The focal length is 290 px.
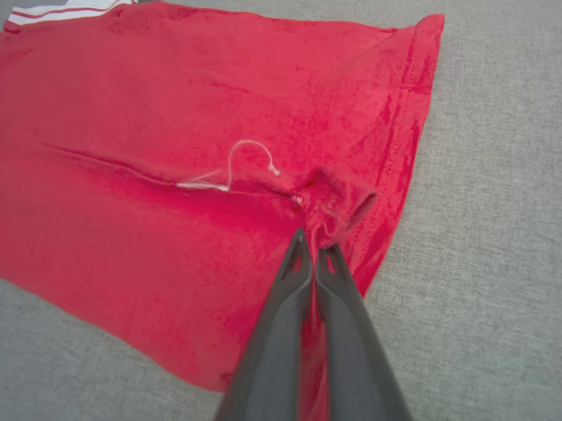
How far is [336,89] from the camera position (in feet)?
0.559

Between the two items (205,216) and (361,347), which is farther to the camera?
(205,216)

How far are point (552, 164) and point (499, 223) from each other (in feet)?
0.159

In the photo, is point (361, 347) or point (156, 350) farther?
point (156, 350)

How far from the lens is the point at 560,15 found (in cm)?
19.2

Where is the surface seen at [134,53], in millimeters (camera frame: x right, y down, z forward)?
(-115, -123, 228)

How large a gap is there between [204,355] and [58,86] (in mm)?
233

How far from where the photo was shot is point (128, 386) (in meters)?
0.129

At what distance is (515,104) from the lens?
0.505 feet

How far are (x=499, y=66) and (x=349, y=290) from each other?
192 mm

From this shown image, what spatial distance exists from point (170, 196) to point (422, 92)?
15.6 centimetres

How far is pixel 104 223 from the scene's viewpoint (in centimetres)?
15.8

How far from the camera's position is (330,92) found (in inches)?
6.75

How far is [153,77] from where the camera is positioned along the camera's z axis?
0.210m

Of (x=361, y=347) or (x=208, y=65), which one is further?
(x=208, y=65)

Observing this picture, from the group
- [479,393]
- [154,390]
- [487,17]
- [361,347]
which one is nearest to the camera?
[361,347]

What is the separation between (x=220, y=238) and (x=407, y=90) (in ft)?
0.449

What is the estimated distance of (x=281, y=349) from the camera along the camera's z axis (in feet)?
0.201

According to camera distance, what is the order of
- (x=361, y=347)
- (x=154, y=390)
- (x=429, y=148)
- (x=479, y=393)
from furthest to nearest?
(x=429, y=148), (x=154, y=390), (x=479, y=393), (x=361, y=347)

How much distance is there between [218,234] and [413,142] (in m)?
0.111

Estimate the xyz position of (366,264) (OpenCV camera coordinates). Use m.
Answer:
(0.038, 0.024, 0.125)

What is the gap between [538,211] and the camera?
12.4cm

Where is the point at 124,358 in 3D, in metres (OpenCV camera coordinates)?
(-0.071, 0.067, 0.134)
